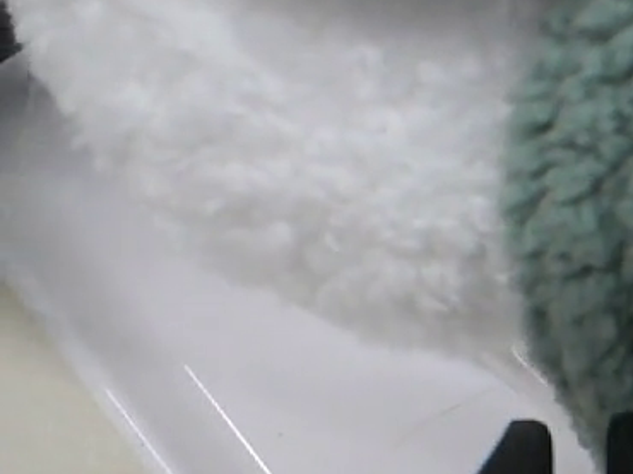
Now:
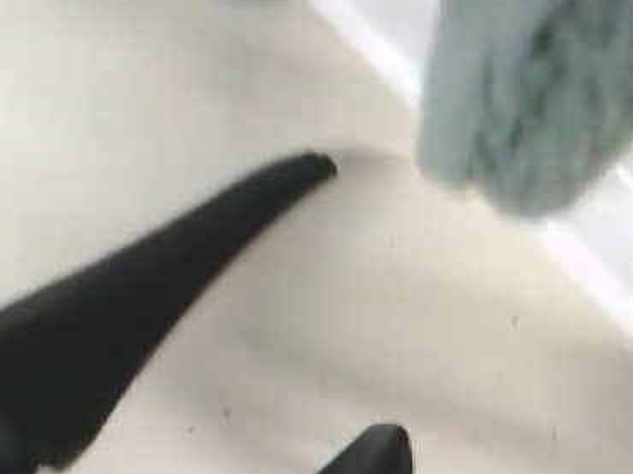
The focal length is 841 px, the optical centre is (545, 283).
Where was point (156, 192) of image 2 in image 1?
out of view
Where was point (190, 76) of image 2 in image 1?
out of view
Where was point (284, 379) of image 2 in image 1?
out of view
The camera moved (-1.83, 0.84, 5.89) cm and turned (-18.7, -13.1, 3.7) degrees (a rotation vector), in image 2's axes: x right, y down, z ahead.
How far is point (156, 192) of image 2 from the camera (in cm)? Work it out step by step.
Same point in image 1: out of view, so can't triangulate
Depth by eye ≈ 22.5 cm
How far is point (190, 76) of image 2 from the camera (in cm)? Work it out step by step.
Same point in image 1: out of view, so can't triangulate
Depth by eye ≈ 21.4 cm
